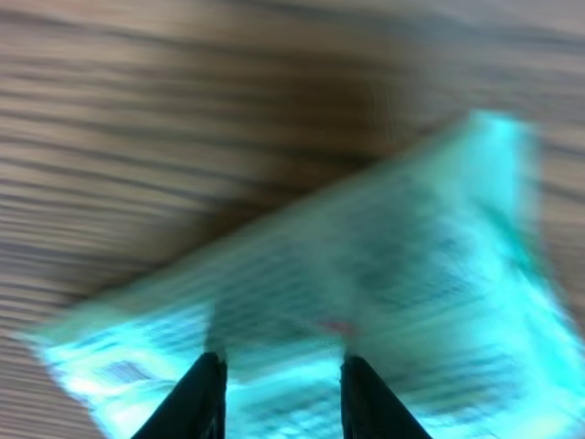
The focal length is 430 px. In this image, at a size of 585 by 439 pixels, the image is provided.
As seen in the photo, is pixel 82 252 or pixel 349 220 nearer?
pixel 349 220

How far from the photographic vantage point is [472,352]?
0.104 metres

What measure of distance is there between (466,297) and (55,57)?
116mm

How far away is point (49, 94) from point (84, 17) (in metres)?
0.022

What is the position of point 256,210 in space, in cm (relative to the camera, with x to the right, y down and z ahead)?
(-0.9, -0.2, 11.2)

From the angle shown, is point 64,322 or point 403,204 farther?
point 64,322

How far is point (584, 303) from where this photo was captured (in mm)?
108

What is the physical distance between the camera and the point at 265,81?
101 mm

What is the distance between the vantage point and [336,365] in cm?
10.8

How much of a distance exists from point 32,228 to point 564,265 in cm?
14.3

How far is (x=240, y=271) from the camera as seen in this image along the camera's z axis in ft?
0.356

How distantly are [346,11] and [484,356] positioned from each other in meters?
0.087

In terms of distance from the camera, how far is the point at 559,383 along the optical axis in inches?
4.23

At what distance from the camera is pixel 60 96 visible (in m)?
0.109

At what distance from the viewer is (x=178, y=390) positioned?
75 millimetres

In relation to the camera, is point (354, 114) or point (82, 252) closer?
point (354, 114)

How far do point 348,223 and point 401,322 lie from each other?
0.028 m

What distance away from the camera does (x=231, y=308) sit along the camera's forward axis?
0.109m

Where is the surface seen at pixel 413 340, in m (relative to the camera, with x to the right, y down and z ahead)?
(0.029, 0.029, 0.105)

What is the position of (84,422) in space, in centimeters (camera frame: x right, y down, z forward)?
(-6.9, 6.7, 14.2)

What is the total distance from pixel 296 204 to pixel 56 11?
0.074m
